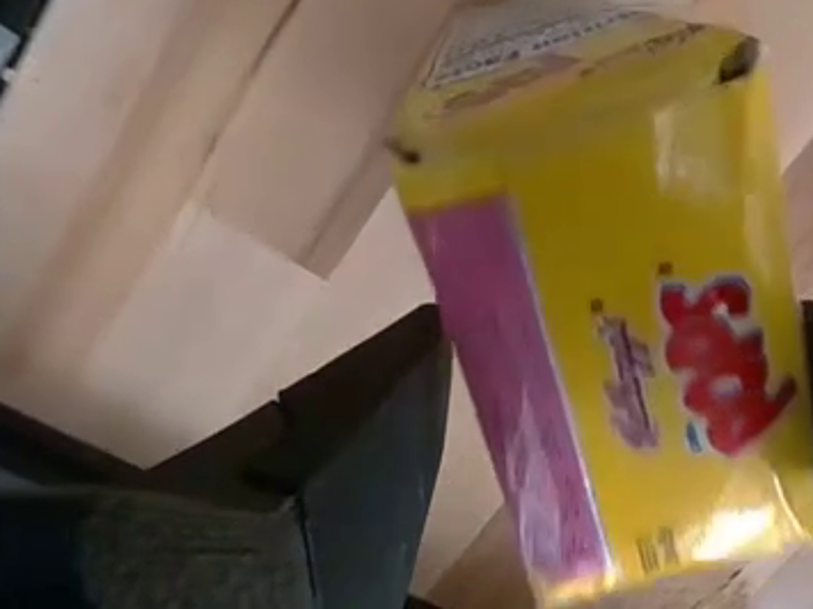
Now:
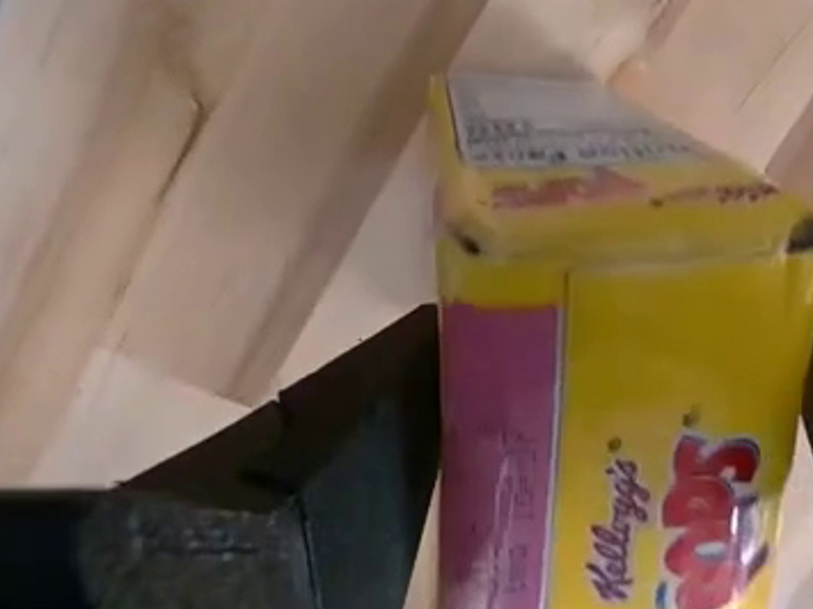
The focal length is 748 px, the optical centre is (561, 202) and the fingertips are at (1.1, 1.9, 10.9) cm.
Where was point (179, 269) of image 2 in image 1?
[269, 130]
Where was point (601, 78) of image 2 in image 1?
out of view
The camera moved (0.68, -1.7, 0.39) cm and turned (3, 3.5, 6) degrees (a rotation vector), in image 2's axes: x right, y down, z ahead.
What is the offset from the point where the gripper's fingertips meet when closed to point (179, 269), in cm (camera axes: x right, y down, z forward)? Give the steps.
In image 1: (269, 130)
Lens distortion: small
With the camera's turn undone = (269, 130) rotated by (-3, -3.5, -6) degrees = (212, 202)
Shift in y = 202 - 269 = -67 px
Pixels from centre = 202 - 202 = 0 px
Depth = (focal length * move down - pixels from centre * move ahead) / shift = (748 * (-1.7) - 0 * 0.39) / (-67) = (-1271.6 - 0) / (-67) = -1271.6 / (-67) = 19.0 cm
Right of the camera = (x - centre x) * depth / focal length = (179 - 561) * 19.0 / 748 = -9.7 cm
Down from the camera = (y - centre y) * depth / focal length = (269 - 202) * 19.0 / 748 = 1.7 cm
Offset = (right, down, depth) - fingertips = (-9.7, 1.7, 19.0) - (1.1, 1.9, 10.9) = (-10.8, -0.2, 8.1) cm
Between the fingers? no
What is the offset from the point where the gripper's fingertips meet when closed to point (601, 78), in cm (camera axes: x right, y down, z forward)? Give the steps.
In image 1: out of view, so can't triangulate
Depth by eye ~ 19.4 cm
Right of the camera = (x - centre x) * depth / focal length = (601 - 561) * 19.4 / 748 = 1.0 cm
Down from the camera = (y - centre y) * depth / focal length = (78 - 202) * 19.4 / 748 = -3.2 cm
Offset = (right, down, depth) - fingertips = (1.0, -3.2, 19.4) - (1.1, 1.9, 10.9) = (-0.1, -5.1, 8.5) cm
Between the fingers? no
